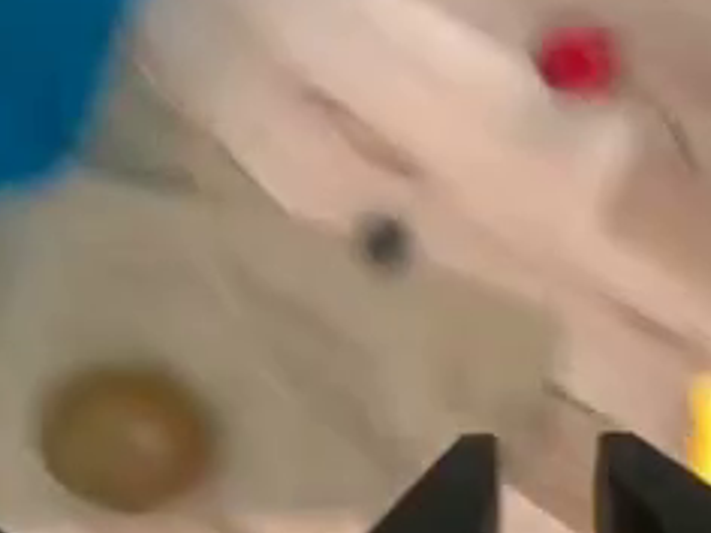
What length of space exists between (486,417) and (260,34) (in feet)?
0.507

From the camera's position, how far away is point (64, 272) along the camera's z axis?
406mm

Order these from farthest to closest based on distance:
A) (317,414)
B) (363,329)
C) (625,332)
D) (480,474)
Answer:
1. (317,414)
2. (363,329)
3. (625,332)
4. (480,474)

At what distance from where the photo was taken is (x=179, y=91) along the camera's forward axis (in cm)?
37.3

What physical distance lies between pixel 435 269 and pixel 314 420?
7.9 cm

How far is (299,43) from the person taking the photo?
34.4 centimetres

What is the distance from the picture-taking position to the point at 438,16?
31.6 cm

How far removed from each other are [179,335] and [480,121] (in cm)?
14.7

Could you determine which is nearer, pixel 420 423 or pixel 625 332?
pixel 625 332

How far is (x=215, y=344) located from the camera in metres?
0.378

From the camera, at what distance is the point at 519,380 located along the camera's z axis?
0.324 metres

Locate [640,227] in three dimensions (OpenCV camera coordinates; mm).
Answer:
(90, -12, 299)

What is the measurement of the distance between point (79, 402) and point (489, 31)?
21.0 cm

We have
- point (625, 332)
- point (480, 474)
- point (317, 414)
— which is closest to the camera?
point (480, 474)

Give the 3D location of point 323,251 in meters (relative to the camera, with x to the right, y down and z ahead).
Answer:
(-0.010, -0.005, 0.349)

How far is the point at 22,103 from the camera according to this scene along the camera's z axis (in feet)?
1.197

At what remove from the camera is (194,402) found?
0.389m

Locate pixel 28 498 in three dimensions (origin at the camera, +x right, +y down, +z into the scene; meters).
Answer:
(-0.148, 0.107, 0.461)

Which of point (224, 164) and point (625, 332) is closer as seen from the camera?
point (625, 332)

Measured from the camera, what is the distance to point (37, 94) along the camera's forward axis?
0.364 meters

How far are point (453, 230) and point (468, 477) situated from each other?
0.796ft

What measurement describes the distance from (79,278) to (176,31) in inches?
4.18
